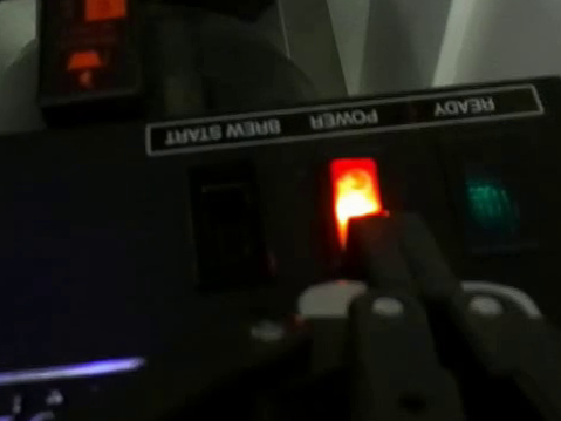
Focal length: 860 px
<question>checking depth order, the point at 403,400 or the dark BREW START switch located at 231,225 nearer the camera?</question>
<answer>The point at 403,400</answer>
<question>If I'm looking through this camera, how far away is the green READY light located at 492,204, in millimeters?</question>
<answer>~189 millimeters</answer>
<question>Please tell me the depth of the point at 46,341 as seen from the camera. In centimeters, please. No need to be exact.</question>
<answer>~17 centimeters</answer>
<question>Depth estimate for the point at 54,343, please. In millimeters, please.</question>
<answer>~170 millimeters</answer>
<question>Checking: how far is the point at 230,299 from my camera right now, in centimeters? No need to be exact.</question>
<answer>~18 centimeters</answer>
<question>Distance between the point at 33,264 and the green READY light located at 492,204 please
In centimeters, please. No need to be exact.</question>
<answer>~10 centimeters</answer>
